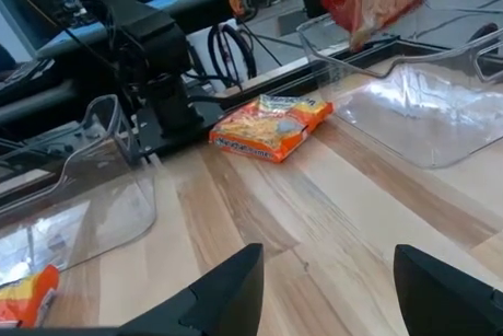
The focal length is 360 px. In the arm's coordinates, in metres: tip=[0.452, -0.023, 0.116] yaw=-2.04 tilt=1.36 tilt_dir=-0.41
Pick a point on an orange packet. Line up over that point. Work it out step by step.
Orange packet: pixel (271, 125)
Spot straight below the gripper: below the picture
Gap right in the picture ~ -0.064 m
Gap up in the picture ~ 0.335 m
Picture right, in the arm's axes = (cos(yaw), sin(yaw)) = (cos(-2.04), sin(-2.04)) = (-0.452, -0.892)
Picture up, in the arm's axes = (-sin(yaw), cos(yaw)) = (0.892, -0.452)
Move = gap right * picture right + gap up * picture up = -0.064 * (-0.452, -0.892) + 0.335 * (0.892, -0.452) = (0.328, -0.094) m
Target = tip + move = (0.452, -0.023) + (0.328, -0.094) = (0.780, -0.117) m
Distance to move = sqrt(0.328**2 + (-0.094)**2) = 0.341 m
Lined up already (within 0.02 m)? 0.341 >= 0.02, so no
